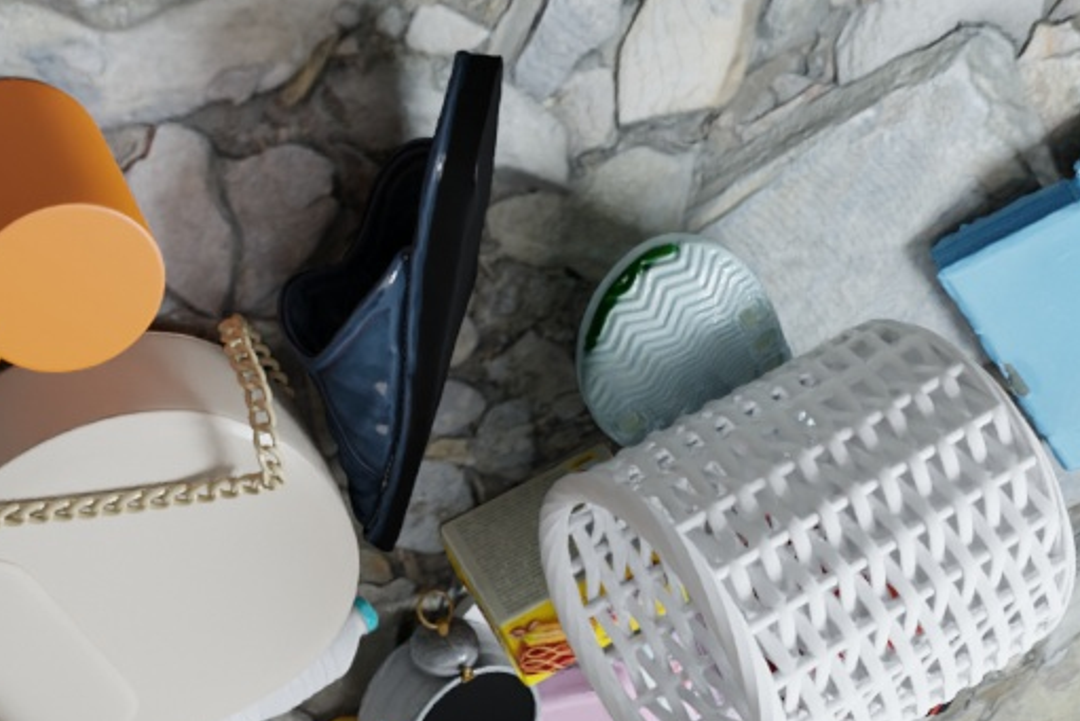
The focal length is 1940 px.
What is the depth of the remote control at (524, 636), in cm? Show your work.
Edge pixels: (476, 603), (551, 676)
Physical size parallel to the image plane ≈ 6.2 cm
Apparent size = √((551 - 476)² + (676 - 603)²) = 105 px
Depth = focal length × physical size / apparent size = 1940 × 6.2 / 105 = 114.6 cm
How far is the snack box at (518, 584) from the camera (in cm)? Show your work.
Edge pixels: (440, 538), (609, 452)
Physical size parallel to the image plane ≈ 10.4 cm
Apparent size = √((609 - 440)² + (538 - 452)²) = 190 px
Depth = focal length × physical size / apparent size = 1940 × 10.4 / 190 = 106.2 cm
